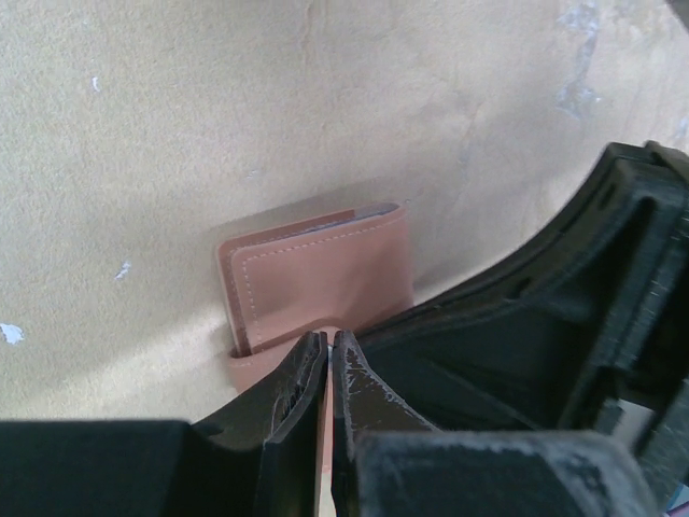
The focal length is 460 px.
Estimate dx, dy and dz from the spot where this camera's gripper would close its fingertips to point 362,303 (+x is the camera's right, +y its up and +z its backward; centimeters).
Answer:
(1.1, 0.9, -3.3)

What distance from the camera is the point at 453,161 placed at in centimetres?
21.3

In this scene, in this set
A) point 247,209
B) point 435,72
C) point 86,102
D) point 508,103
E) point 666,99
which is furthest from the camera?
point 666,99

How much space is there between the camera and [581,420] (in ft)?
0.41

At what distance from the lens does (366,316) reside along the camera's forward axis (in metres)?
0.18

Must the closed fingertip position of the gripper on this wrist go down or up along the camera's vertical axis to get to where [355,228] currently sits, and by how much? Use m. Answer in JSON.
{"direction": "up", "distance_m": 0.038}

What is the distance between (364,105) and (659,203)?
0.381 ft

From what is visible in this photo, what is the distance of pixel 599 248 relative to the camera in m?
0.11

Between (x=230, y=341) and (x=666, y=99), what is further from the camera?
(x=666, y=99)

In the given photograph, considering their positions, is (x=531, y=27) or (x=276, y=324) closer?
(x=276, y=324)

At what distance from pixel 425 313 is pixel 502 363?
3.1cm

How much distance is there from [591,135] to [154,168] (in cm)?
22.9

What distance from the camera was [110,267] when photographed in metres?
0.15

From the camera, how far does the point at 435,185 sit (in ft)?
0.69

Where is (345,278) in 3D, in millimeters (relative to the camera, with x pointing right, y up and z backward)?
(0, -8, -177)

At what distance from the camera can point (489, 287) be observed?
0.15 m

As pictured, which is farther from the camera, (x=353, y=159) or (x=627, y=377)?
(x=353, y=159)

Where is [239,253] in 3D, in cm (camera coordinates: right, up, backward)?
(-3.8, 0.2, -16.8)

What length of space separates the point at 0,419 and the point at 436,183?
187mm

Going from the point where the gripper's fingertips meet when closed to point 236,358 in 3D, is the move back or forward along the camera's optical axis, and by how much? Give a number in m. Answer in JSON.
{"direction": "forward", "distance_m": 0.032}

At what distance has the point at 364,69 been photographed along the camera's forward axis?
181 mm

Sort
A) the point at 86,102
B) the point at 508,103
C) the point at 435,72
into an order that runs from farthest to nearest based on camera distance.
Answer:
1. the point at 508,103
2. the point at 435,72
3. the point at 86,102

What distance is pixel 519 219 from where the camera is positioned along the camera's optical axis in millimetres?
243

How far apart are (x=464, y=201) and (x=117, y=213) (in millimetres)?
150

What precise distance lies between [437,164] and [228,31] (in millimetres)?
103

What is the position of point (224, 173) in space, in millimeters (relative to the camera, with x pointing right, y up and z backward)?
(-42, 30, -165)

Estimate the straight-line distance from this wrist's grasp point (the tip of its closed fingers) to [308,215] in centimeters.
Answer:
5.7
